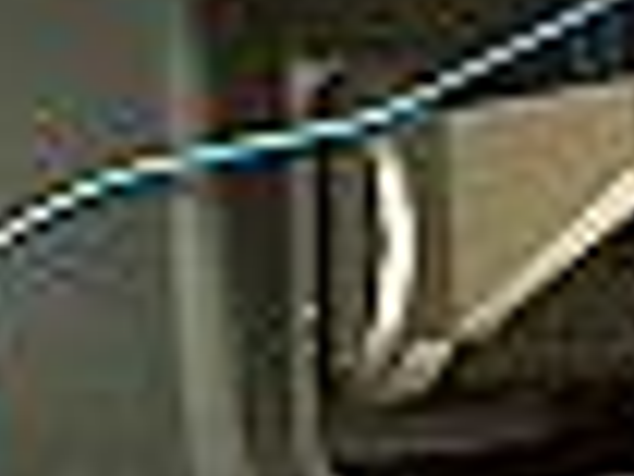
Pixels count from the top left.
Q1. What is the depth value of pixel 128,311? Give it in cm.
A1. Maybe 40cm.

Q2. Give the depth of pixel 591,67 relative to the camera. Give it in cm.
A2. Pixel 591,67 sits about 52cm away.

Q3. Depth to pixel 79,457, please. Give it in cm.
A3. I'd say 39cm.

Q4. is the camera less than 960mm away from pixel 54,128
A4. yes

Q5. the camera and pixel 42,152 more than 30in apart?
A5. no

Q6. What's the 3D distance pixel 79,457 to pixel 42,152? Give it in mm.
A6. Just about 110mm.

